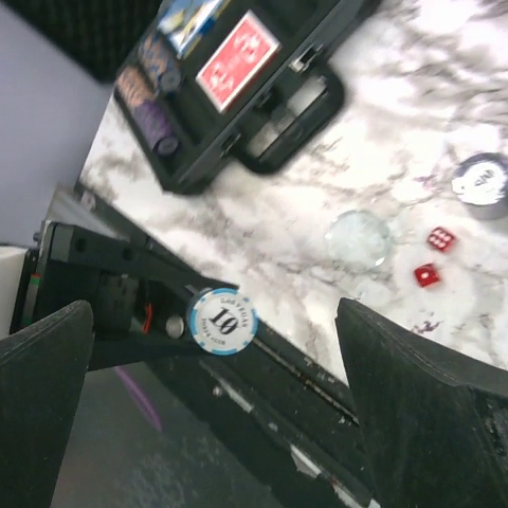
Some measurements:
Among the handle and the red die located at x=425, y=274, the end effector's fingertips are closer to the red die.
